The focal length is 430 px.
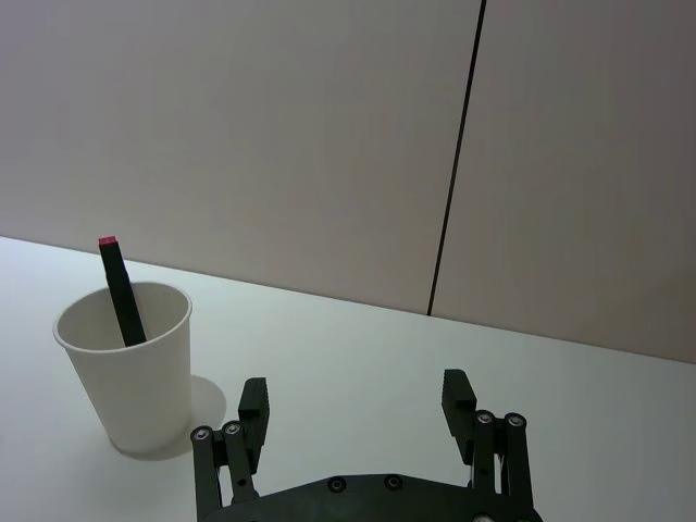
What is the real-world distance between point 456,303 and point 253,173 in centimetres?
28.2

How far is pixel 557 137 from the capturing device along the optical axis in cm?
39.8

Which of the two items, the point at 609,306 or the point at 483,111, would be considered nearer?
the point at 483,111

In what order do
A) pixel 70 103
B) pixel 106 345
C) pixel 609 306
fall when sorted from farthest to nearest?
pixel 70 103 → pixel 609 306 → pixel 106 345

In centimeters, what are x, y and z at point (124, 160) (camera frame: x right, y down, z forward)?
(-27.5, -12.6, 53.1)

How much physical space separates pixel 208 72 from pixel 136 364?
1.052 ft

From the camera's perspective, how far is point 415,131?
42.9 centimetres

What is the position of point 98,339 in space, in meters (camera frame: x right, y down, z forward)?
(-0.189, 0.060, 0.327)

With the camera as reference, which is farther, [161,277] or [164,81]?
[161,277]

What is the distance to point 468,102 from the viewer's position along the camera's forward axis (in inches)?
15.96

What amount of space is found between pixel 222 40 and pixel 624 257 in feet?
1.53

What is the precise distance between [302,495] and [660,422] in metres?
0.43

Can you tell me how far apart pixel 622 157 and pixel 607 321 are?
0.18 m

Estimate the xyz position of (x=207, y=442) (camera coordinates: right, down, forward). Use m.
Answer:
(-0.046, 0.061, 0.144)

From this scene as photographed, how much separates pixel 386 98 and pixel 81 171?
0.41 m

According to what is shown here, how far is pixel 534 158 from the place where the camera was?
0.41 metres

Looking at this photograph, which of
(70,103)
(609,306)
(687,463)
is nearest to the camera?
(687,463)

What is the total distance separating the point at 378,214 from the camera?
1.577ft

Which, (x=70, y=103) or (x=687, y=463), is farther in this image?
(x=70, y=103)

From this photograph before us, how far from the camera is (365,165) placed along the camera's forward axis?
45.9 cm

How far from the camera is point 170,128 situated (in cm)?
49.6

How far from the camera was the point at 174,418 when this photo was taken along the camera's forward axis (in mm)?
333

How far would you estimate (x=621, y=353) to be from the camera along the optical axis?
47.8 centimetres
